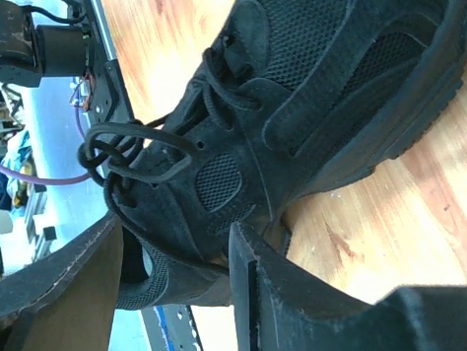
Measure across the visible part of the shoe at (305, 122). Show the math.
Actual span: about 9.3 cm
Edges: (217, 37), (362, 177)
Apparent span = sqrt((362 - 217)^2 + (177 - 37)^2) = 202 px
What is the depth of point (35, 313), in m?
0.069
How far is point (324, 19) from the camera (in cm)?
14.1
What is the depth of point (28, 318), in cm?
6.5
